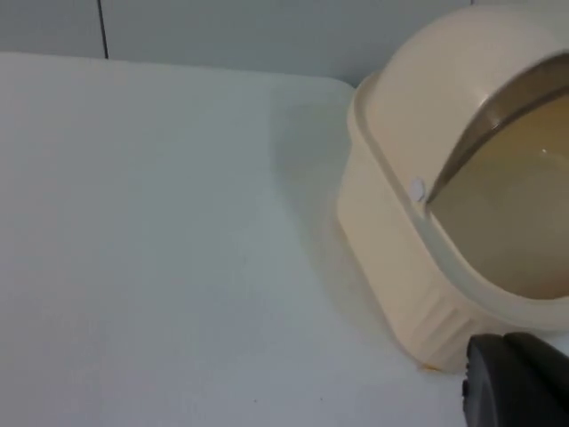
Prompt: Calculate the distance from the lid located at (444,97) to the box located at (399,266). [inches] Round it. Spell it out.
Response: Six inches.

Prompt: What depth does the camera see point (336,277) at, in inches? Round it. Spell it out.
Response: Twenty inches.

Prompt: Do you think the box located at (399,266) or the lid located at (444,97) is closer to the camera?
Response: The lid.

